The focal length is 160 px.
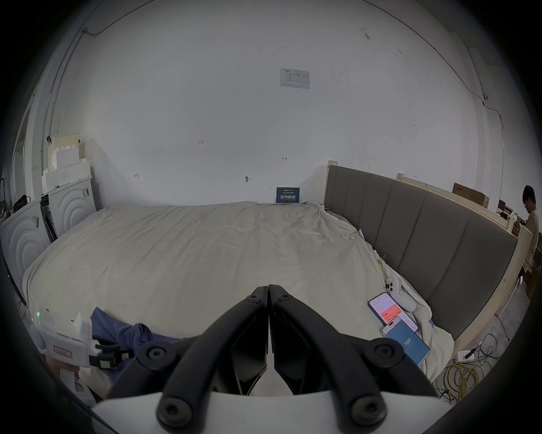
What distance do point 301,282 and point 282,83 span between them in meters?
1.249

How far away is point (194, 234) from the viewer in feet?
2.260

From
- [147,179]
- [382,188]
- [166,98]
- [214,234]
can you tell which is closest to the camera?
[382,188]

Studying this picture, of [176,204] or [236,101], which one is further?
[176,204]

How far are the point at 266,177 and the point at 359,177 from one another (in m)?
0.668

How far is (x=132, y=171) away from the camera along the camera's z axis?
39.68 inches

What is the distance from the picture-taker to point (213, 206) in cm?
107.7

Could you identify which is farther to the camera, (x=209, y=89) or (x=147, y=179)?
(x=147, y=179)

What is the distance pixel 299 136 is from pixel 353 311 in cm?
110.7

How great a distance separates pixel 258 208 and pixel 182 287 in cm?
73.0

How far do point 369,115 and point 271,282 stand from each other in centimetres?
144.8

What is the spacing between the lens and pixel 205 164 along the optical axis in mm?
1076

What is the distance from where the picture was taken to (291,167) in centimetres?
114.6

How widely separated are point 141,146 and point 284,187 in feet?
4.103

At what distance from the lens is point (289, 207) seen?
1080mm

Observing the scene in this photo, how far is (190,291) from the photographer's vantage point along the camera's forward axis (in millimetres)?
390

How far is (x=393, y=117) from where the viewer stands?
1001mm

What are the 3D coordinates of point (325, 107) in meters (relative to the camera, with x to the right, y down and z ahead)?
(0.411, -0.830, 0.983)

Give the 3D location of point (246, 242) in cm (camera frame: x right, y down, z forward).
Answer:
(-10.5, 10.3, 65.1)

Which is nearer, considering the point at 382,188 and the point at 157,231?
the point at 382,188

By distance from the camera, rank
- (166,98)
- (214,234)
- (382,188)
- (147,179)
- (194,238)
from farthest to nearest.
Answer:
(147,179)
(166,98)
(214,234)
(194,238)
(382,188)

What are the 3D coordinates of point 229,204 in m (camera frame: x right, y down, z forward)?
(-0.304, -0.094, 1.129)

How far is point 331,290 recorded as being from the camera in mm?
411
